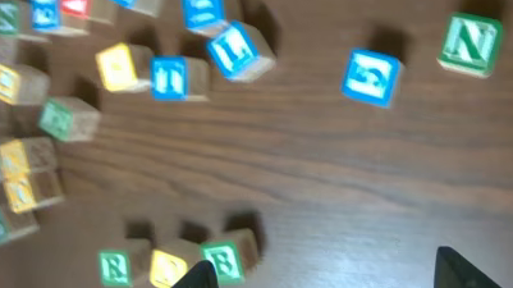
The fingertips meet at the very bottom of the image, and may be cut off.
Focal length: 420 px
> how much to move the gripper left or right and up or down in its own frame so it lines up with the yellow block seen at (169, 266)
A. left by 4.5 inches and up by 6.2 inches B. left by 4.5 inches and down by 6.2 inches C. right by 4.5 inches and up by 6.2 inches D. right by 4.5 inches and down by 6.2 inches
B
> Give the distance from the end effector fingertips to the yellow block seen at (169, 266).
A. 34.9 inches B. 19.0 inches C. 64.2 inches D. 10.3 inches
D
